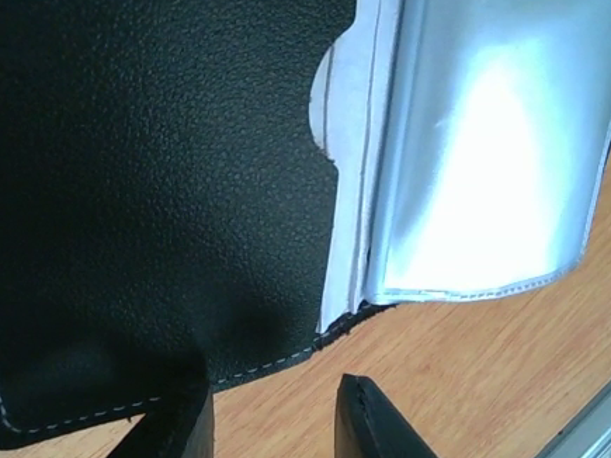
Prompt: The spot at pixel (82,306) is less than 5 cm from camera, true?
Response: no

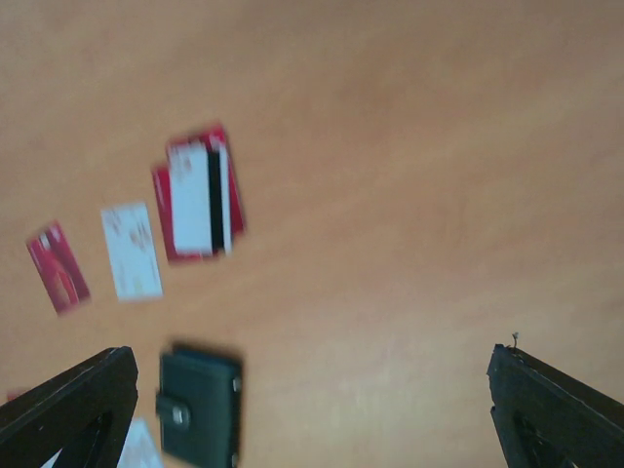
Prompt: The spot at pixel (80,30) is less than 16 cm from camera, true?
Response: no

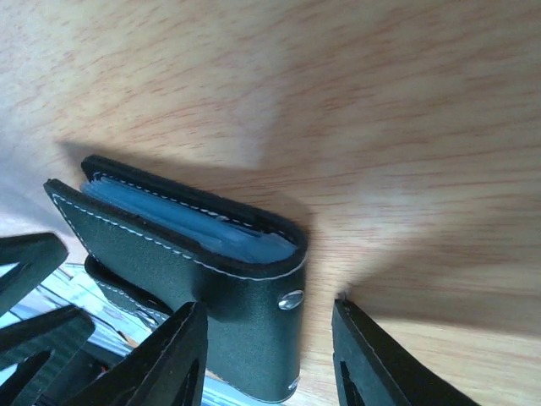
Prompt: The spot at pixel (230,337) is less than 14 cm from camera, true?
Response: yes

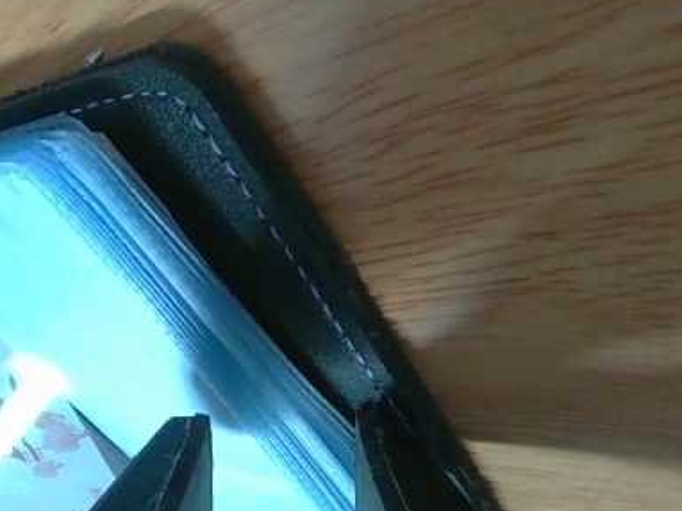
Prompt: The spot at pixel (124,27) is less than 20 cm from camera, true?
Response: yes

